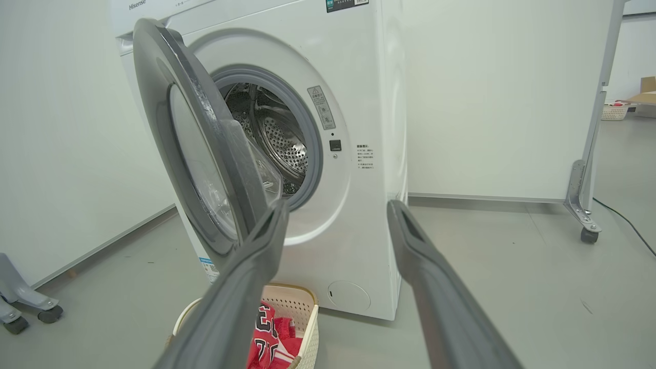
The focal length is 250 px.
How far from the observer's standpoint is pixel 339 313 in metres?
0.72

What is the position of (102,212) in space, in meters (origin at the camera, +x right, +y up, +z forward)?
(-0.954, -0.029, 1.045)

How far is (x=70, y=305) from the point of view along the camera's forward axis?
0.92 m

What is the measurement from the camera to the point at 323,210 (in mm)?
570

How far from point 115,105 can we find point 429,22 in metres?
1.32

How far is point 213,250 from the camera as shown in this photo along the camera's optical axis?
53.5 cm

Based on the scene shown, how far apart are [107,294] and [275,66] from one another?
3.603ft

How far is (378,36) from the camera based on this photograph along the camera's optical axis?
366 mm

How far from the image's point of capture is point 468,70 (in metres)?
0.85

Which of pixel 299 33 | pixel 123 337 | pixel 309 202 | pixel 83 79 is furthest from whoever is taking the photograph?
pixel 83 79

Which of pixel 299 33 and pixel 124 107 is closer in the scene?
pixel 299 33

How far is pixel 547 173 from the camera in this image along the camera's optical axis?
0.91m

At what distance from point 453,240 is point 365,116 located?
0.72 metres

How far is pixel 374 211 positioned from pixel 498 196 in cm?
79.2

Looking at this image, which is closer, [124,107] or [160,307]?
[160,307]

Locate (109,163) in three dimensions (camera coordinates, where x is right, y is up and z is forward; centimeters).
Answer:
(-94.6, 18.4, 106.9)

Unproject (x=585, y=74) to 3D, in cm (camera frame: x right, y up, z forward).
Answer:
(81.5, 41.4, 73.2)

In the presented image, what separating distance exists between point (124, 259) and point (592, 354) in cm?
169.7

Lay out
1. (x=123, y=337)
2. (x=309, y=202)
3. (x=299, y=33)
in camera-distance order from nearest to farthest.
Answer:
(x=299, y=33), (x=309, y=202), (x=123, y=337)

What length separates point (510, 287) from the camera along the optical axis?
69.7 centimetres

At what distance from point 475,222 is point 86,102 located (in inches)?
66.25

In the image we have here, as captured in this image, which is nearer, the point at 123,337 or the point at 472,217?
the point at 123,337

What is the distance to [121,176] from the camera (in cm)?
111.0
